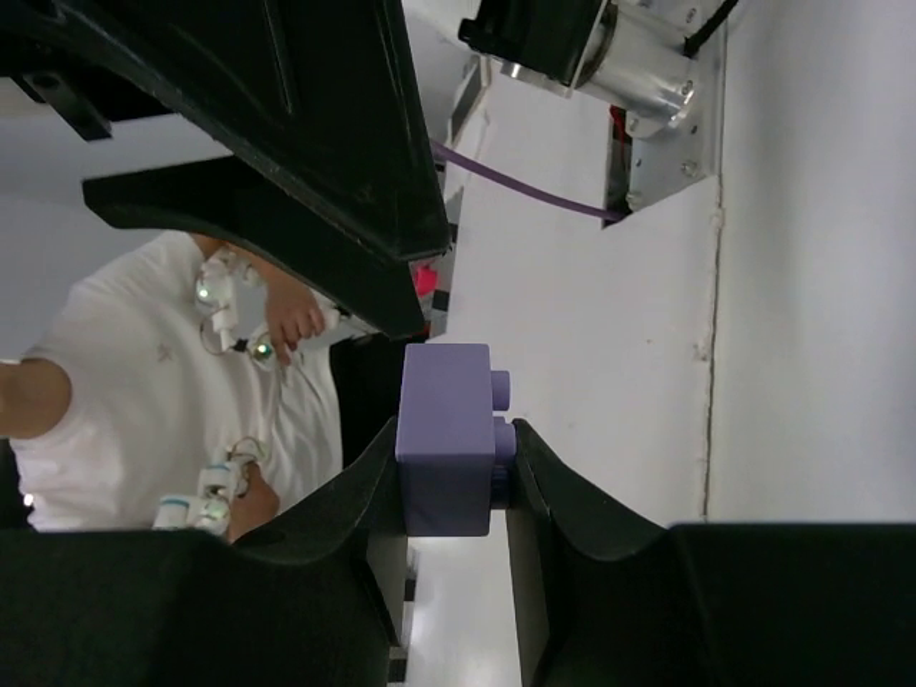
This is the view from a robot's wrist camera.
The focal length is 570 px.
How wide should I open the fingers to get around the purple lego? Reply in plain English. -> The purple lego: about 2.4 cm.
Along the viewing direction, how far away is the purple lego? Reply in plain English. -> Somewhere near 10.6 cm.
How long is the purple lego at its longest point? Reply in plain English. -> Looks like 4.2 cm.
